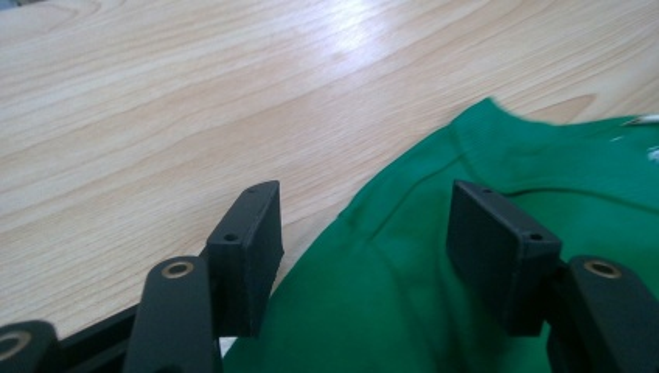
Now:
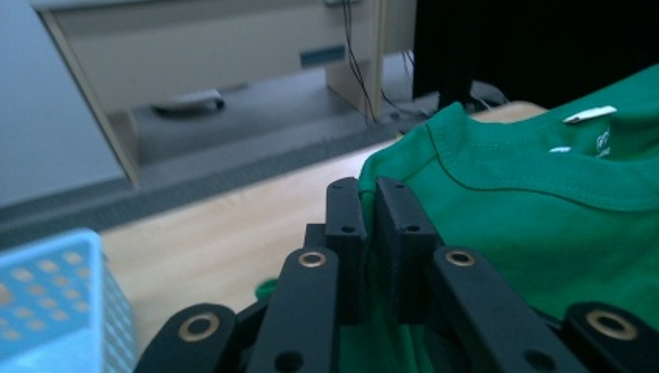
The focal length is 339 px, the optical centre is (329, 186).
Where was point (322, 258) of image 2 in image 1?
on the gripper
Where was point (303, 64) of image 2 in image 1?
out of view
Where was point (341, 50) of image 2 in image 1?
out of view
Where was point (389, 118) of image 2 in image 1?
out of view
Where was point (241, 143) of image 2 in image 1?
out of view
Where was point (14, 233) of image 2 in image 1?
out of view
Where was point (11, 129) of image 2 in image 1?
out of view
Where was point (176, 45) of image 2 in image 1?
out of view
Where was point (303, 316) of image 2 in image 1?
on the gripper
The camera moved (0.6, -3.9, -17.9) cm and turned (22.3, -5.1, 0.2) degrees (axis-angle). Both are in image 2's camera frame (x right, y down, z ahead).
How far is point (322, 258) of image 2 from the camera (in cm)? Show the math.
In image 1: it moves with the camera, so can't triangulate
Depth by eye ≈ 7.2 cm
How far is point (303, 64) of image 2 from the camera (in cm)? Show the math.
In image 1: out of view, so can't triangulate
Depth by eye ≈ 139.7 cm
